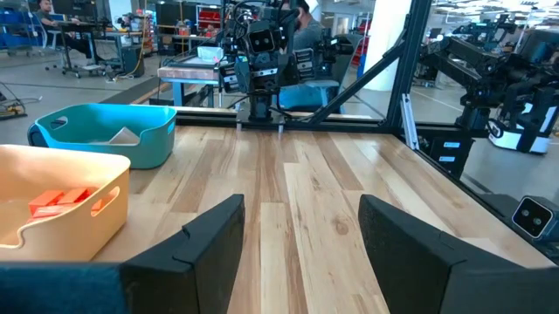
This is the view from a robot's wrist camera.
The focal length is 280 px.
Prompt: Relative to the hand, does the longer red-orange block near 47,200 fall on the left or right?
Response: It's left for the longer red-orange block near 47,200.

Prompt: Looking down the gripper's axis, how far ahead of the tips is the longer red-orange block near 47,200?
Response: It's 202 mm.

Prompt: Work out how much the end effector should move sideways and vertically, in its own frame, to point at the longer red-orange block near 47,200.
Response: The gripper should go 293 mm left and 105 mm down.

